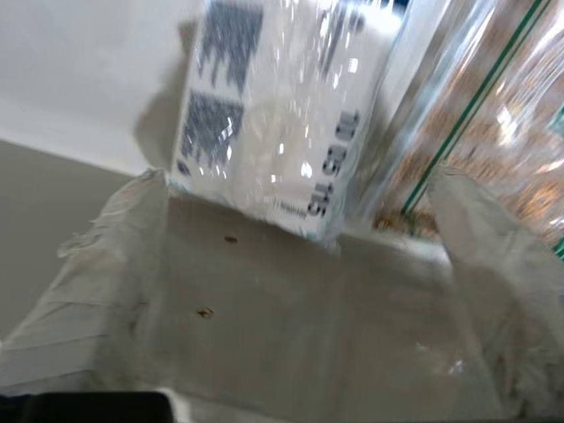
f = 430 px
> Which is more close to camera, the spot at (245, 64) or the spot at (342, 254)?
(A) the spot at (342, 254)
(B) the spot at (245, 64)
B
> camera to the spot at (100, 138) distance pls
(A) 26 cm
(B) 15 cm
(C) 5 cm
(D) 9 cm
A
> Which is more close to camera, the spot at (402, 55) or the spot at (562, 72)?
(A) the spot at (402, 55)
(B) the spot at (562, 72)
B
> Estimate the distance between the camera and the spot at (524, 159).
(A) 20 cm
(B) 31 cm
A
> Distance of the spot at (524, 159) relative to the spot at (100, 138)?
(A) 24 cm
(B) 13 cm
A
